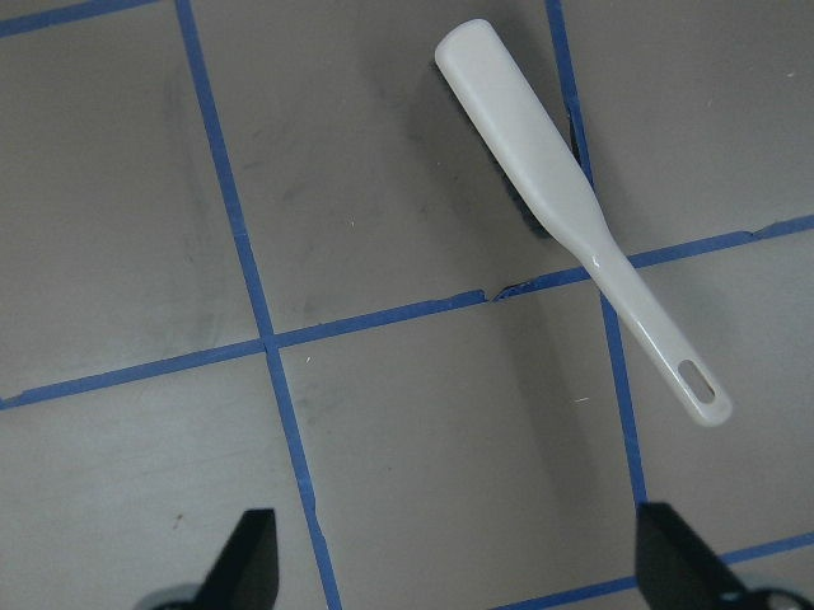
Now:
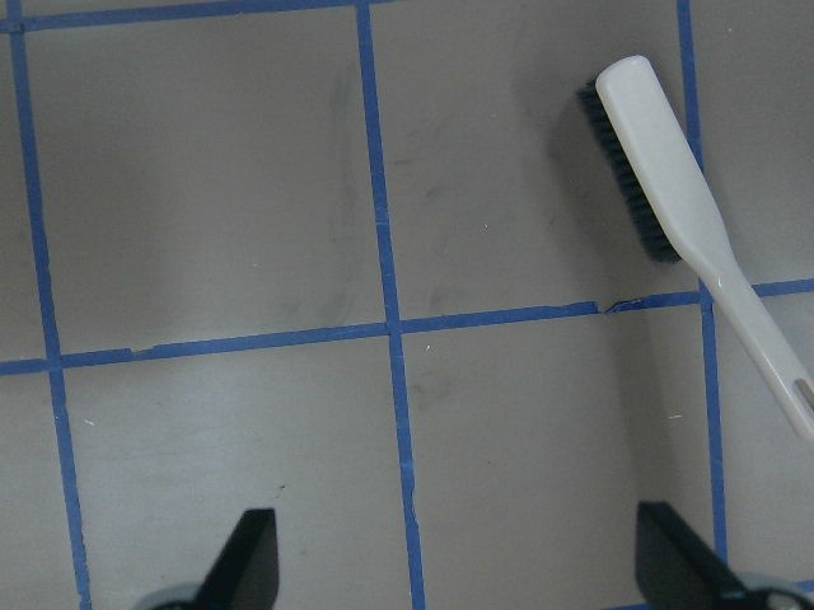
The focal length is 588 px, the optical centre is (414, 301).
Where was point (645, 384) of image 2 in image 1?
[546, 369]
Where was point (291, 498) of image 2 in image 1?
[190, 527]
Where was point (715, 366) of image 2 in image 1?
[620, 342]
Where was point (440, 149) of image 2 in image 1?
[290, 146]
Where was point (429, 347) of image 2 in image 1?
[309, 359]
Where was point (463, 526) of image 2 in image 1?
[372, 535]
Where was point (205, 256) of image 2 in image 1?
[58, 292]
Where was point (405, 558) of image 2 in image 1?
[316, 572]
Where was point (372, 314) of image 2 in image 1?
[244, 331]
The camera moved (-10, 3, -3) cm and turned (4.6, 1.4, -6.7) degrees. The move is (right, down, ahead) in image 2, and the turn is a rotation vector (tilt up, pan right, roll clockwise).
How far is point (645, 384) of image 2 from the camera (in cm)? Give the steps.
Match in image 1: (546, 369)
Lens distortion: small
With the camera's turn undone = (546, 369) rotated by (-4.6, -1.4, 6.7) degrees = (521, 431)
Shift in x = 521 - 645 = -124 px
Pixels from centre = 521 - 414 = 107 px
Depth = (focal length * move right - pixels from centre * move ahead) / shift = (588 * (-10) - 107 * (-3)) / (-124) = (-5880 - (-321)) / (-124) = -5559 / (-124) = 44.8 cm
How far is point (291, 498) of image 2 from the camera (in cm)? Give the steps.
Match in image 1: (190, 527)
Lens distortion: small
With the camera's turn undone = (190, 527) rotated by (-4.6, -1.4, 6.7) degrees = (137, 555)
Shift in x = 137 - 291 = -154 px
Pixels from centre = 137 - 414 = -277 px
Depth = (focal length * move right - pixels from centre * move ahead) / shift = (588 * (-10) - (-277) * (-3)) / (-154) = (-5880 - 831) / (-154) = -6711 / (-154) = 43.6 cm
